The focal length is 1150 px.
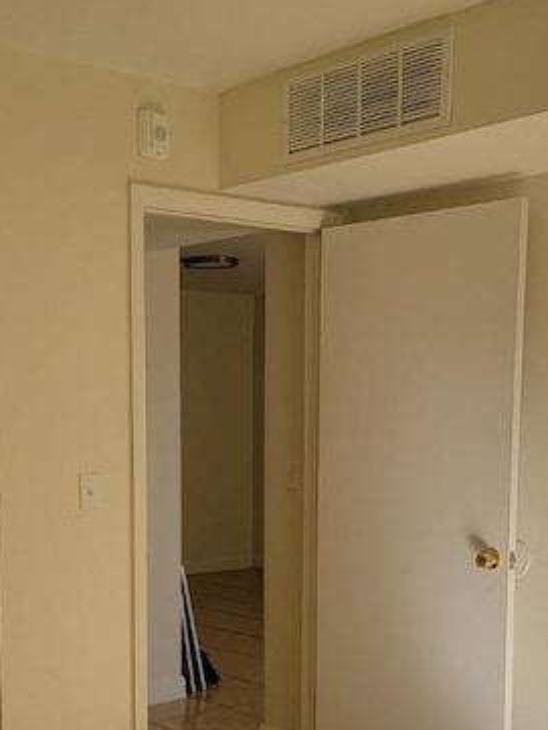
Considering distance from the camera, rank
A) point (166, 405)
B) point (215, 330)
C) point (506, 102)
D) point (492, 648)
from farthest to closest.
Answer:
1. point (215, 330)
2. point (166, 405)
3. point (492, 648)
4. point (506, 102)

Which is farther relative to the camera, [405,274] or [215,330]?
[215,330]

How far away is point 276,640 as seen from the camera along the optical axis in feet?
15.0

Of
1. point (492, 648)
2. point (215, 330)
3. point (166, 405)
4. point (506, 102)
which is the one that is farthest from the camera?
point (215, 330)

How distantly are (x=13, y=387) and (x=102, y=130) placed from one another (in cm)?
85

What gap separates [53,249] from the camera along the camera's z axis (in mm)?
3518

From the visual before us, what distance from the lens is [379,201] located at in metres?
4.30

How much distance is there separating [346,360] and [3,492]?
4.43ft

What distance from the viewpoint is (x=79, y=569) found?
3.54 m

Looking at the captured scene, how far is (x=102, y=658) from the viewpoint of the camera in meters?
3.58

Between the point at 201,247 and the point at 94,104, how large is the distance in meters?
3.55

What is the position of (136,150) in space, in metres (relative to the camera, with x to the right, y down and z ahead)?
(-0.43, -0.66, 3.71)

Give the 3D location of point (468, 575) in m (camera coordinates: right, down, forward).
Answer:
(0.63, 0.68, 3.69)

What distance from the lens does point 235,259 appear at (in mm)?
7684

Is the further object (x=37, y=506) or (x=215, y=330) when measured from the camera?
(x=215, y=330)

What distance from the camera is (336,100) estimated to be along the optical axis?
3.49m

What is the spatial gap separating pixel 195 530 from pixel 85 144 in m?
6.25

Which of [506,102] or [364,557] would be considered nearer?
[506,102]

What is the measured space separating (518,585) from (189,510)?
600 cm

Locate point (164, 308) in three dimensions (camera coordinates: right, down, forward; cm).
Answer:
(-52, -26, 558)

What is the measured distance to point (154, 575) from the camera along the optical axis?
5.41 meters

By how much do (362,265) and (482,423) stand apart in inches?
29.0

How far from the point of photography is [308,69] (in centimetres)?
358
